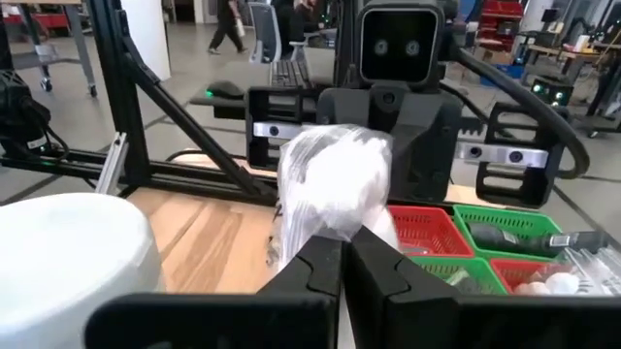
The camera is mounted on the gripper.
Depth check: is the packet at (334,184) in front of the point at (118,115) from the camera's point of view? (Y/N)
Y
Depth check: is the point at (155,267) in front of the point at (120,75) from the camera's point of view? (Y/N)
Y
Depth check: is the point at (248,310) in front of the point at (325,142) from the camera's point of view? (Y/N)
Y
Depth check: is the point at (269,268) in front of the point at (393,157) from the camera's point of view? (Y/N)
N
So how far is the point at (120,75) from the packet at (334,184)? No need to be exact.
51 cm
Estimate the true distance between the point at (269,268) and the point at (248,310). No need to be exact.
42 cm
